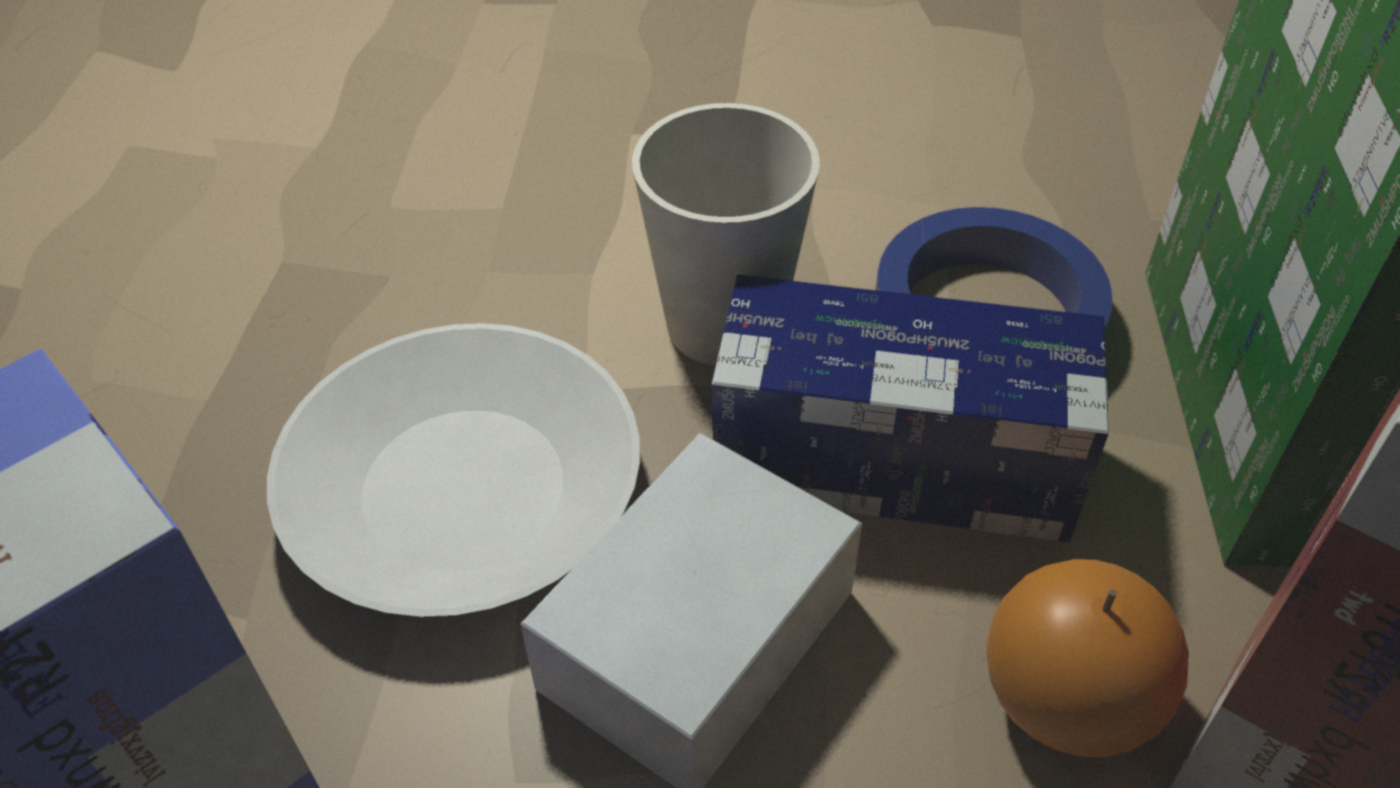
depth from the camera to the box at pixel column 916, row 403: 18.3 inches
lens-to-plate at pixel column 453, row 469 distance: 20.8 inches
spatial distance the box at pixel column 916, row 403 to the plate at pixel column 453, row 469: 7.6 inches
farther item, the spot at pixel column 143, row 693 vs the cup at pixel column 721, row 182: the cup at pixel column 721, row 182
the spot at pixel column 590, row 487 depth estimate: 20.2 inches
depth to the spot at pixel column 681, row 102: 27.4 inches
